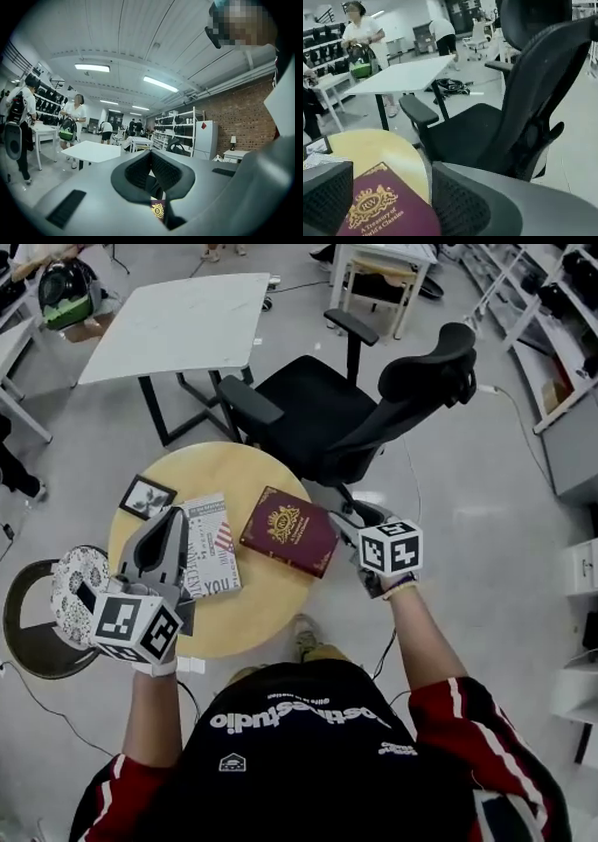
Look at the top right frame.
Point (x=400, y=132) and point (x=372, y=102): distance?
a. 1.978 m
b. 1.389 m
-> b
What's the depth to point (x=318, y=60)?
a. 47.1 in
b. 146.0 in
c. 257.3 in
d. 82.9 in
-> d
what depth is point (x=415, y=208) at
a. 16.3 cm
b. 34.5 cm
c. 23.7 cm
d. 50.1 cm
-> c
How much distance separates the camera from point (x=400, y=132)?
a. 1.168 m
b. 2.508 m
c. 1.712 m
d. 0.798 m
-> c
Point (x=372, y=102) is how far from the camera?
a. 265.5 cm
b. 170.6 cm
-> a
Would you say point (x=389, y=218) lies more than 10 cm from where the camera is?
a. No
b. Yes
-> b
